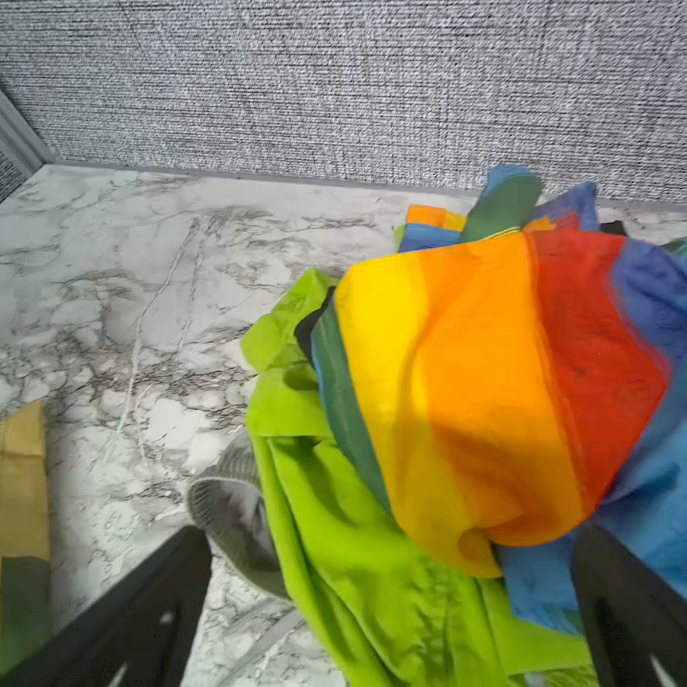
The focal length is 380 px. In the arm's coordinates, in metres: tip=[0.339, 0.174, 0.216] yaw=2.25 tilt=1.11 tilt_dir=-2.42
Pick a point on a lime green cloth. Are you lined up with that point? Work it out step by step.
Lime green cloth: pixel (406, 621)
Spot straight below the gripper: (411, 594)
Gap right in the picture: about -0.003 m
Gap up in the picture: about -0.010 m
Picture right, in the arm's axes = (cos(yaw), sin(yaw)) = (cos(2.25), sin(2.25)) = (-0.628, 0.778)
Picture up, in the arm's axes = (-sin(yaw), cos(yaw)) = (-0.778, -0.628)
Move = gap right * picture right + gap up * picture up = -0.003 * (-0.628, 0.778) + (-0.010) * (-0.778, -0.628) = (0.010, 0.004) m
New position = tip + move = (0.339, 0.174) + (0.010, 0.004) = (0.349, 0.178) m
Distance to move = sqrt(0.010^2 + 0.004^2) = 0.011 m
Lined up (within 0.02 m)? 0.011 < 0.02, so yes
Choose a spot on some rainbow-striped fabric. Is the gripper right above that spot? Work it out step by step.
Rainbow-striped fabric: pixel (532, 397)
Spot straight below the gripper: (411, 594)
Gap right in the picture: about 0.057 m
Gap up in the picture: about 0.059 m
Picture right, in the arm's axes = (cos(yaw), sin(yaw)) = (cos(2.25), sin(2.25)) = (-0.628, 0.778)
Picture up, in the arm's axes = (-sin(yaw), cos(yaw)) = (-0.778, -0.628)
Move = gap right * picture right + gap up * picture up = 0.057 * (-0.628, 0.778) + 0.059 * (-0.778, -0.628) = (-0.082, 0.007) m
New position = tip + move = (0.339, 0.174) + (-0.082, 0.007) = (0.257, 0.181) m
Distance to move = sqrt((-0.082)^2 + 0.007^2) = 0.082 m
Lined up (within 0.02 m)? 0.082 >= 0.02, so no
